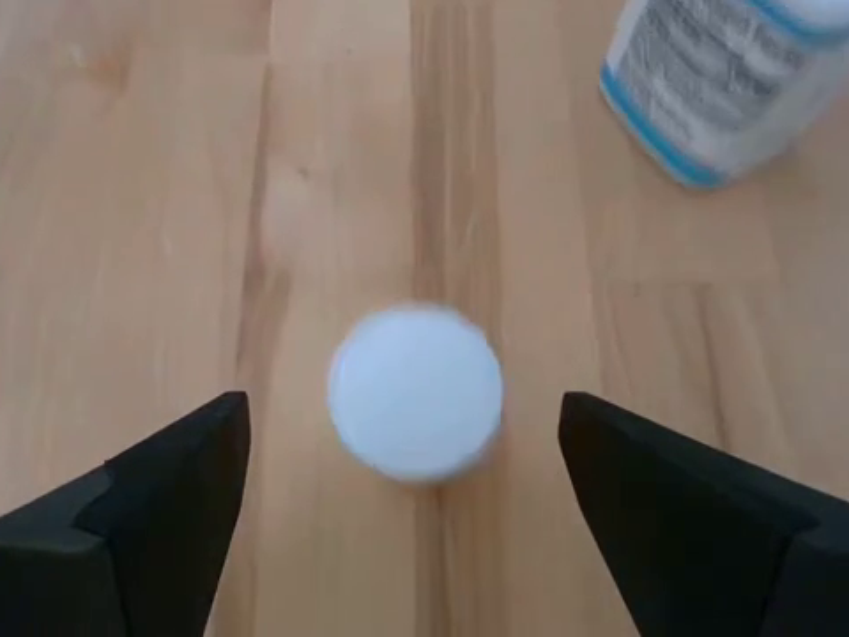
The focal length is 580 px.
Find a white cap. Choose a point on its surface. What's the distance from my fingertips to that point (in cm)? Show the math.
Where the fingertips would meet: at (403, 426), depth ≈ 11.0 cm
White cap: at (414, 390), depth ≈ 8.4 cm
Ahead = object depth - fingertip depth = 8.4 - 11.0 = -2.6 cm
Right of the fingertips ≈ -0.1 cm
Down from the fingertips ≈ -1.0 cm
Total distance = √(ahead² + right² + down²) = √((-2.6)² + (-0.1)² + (-1.0)²) = 2.8 cm
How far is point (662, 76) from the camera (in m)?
0.139
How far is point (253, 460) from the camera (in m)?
0.144
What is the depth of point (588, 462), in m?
0.095
